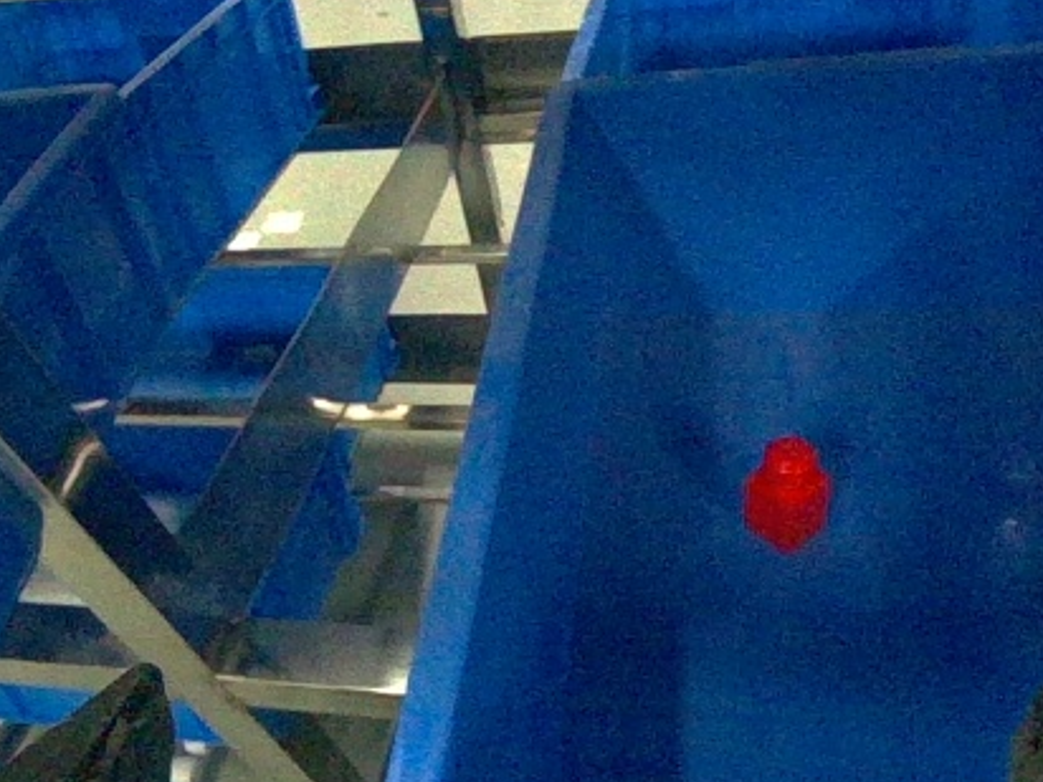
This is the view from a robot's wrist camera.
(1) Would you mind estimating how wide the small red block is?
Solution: 4.5 centimeters
